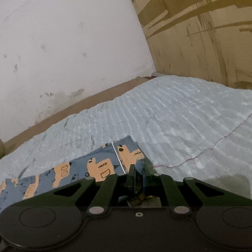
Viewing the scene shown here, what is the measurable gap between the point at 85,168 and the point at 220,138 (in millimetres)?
217

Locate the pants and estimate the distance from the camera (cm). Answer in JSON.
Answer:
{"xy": [99, 167], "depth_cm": 21.8}

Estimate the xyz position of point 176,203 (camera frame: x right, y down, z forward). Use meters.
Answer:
(0.023, 0.036, 0.058)

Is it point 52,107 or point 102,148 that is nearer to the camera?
point 102,148

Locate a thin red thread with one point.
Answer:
[227, 135]

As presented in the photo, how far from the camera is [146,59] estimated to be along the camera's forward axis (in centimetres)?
134.2

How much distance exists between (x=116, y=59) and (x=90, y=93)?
0.421 meters

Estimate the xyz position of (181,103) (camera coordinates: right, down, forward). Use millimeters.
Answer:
(134, -58, 336)

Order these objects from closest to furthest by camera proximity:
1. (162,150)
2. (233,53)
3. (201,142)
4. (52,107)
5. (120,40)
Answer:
(201,142), (162,150), (233,53), (120,40), (52,107)

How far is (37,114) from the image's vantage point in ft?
4.626

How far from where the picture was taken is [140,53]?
4.311ft

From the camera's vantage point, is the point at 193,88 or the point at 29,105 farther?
the point at 29,105

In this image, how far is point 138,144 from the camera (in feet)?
0.825

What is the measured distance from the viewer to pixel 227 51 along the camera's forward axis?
1.310 feet

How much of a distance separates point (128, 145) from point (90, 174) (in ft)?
0.252

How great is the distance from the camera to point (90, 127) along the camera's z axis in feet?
1.409

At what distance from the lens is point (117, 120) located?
1.302 ft

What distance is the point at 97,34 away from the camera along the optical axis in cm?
119.1

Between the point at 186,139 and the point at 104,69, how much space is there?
1309mm
